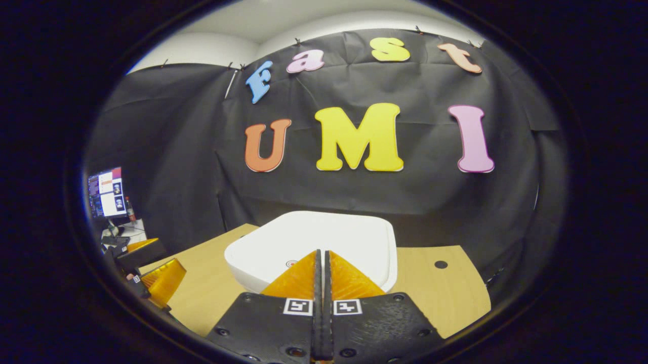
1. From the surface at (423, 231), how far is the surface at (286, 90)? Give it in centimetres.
101.3
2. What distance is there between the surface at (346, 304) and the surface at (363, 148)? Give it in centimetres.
59.9
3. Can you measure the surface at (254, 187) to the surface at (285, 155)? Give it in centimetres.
27.7
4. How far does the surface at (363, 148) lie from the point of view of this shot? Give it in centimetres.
59.2
